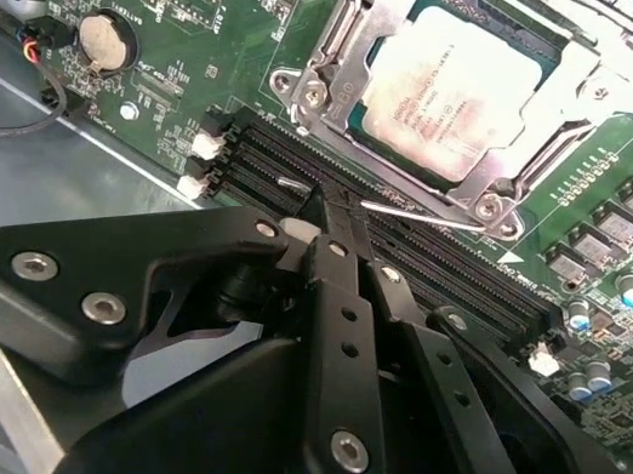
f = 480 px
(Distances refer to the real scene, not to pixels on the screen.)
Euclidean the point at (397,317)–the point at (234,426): 51 millimetres
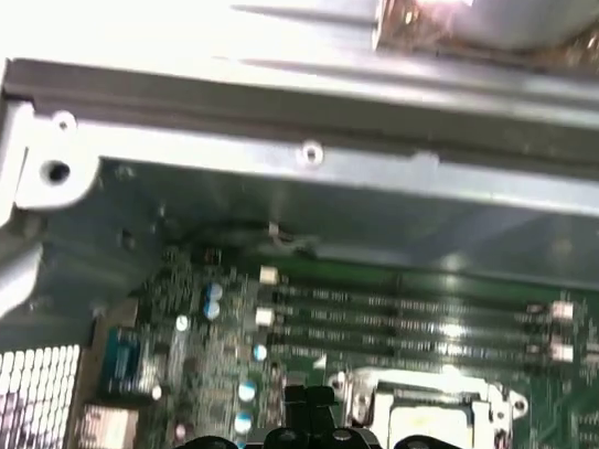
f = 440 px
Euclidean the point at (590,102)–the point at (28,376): 351 millimetres
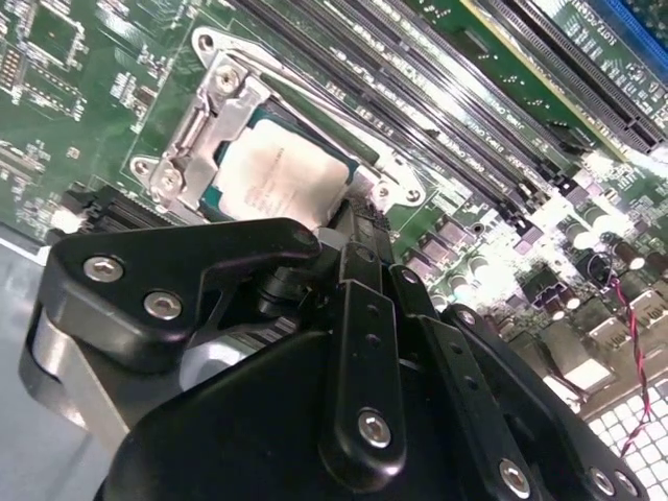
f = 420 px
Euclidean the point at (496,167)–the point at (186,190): 121 millimetres
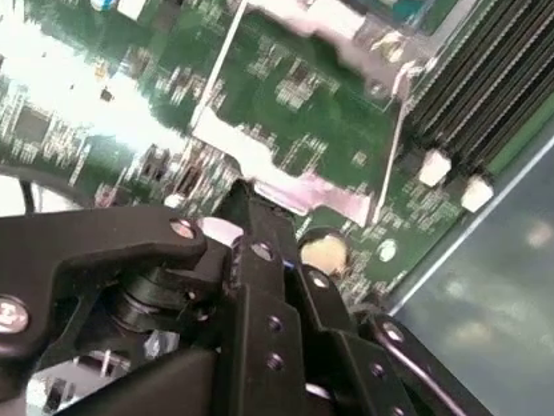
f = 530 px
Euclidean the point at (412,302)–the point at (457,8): 113 millimetres
